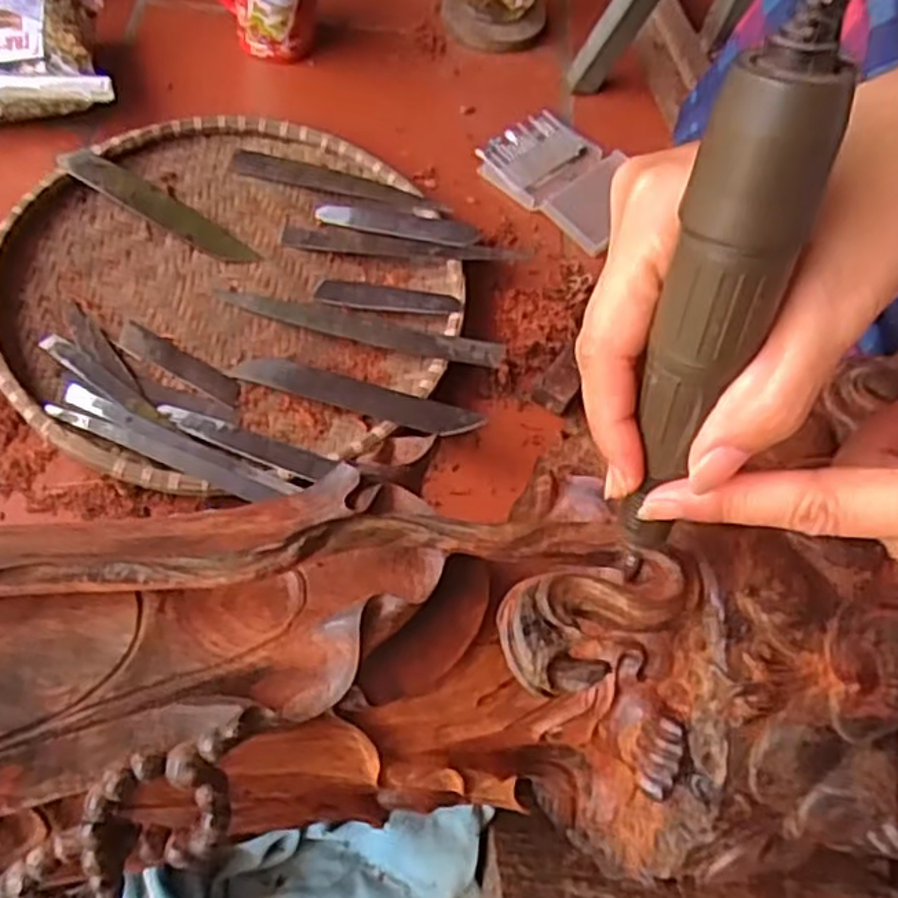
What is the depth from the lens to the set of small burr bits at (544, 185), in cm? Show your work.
Opposite edges: (474, 151), (607, 247)
Physical size across the view ≈ 13.8 cm
Apparent size = sqrt((607 - 474)^2 + (247 - 151)^2) = 164 px
Focal length ≈ 830 px
Depth = focal length * physical size / apparent size = 830 * 13.8 / 164 = 69.8 cm
